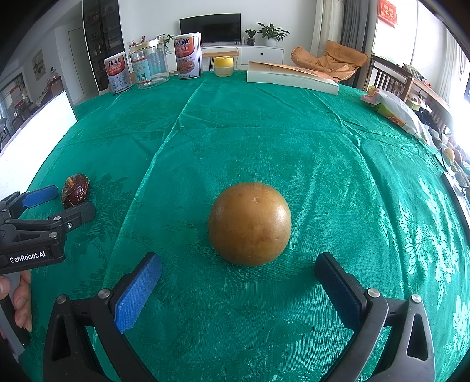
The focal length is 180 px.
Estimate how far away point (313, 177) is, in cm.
15.4
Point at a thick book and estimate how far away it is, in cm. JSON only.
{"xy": [260, 72], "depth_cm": 30.0}
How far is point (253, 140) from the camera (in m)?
0.186
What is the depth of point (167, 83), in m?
0.348
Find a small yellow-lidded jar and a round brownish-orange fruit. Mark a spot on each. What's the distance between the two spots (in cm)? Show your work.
Small yellow-lidded jar: at (222, 64), depth ≈ 32.4 cm
Round brownish-orange fruit: at (248, 224), depth ≈ 8.5 cm
Offset across the image ≈ 32.6 cm
Depth offset = 32.4 − 8.5 = 23.9 cm
Straight-line distance = √(offset across the image² + depth offset²) = √(32.6² + 23.9²) = 40.4 cm
